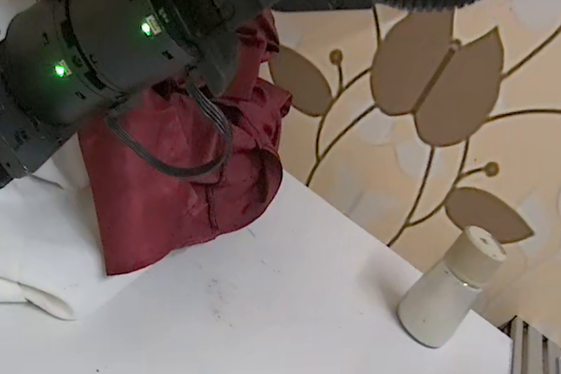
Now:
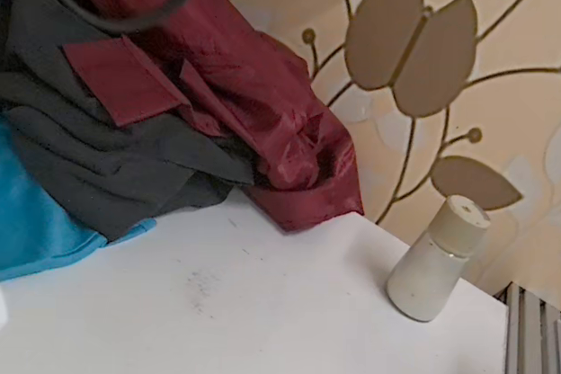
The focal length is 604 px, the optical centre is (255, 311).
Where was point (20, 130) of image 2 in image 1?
hidden
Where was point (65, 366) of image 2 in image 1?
[87, 361]
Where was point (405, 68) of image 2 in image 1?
[429, 97]
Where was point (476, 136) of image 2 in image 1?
[492, 169]
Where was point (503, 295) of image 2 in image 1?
[507, 327]
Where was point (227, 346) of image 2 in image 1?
[244, 355]
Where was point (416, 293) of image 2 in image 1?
[427, 319]
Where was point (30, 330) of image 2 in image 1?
[54, 322]
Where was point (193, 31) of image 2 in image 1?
hidden
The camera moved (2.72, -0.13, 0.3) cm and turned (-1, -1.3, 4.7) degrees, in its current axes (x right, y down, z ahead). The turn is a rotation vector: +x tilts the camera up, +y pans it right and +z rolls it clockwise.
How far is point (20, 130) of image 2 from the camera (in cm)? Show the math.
Match in image 1: hidden, so can't triangulate
Depth ≈ 48.8 cm
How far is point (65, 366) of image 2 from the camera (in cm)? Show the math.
Match in image 1: (87, 361)
Lens distortion: small
Without the rotation = (87, 361) rotated by (1, 1.3, -4.7) degrees = (106, 363)
Parallax in x = 106 - 65 = 41 px
Pixels from centre = 106 - 255 = -149 px
Depth = (focal length × move right - pixels from centre × move ahead) / parallax = (604 × 2.72 - (-149) × 0.3) / 41 = (1642.88 - (-44.7)) / 41 = 1687.58 / 41 = 41.2 cm
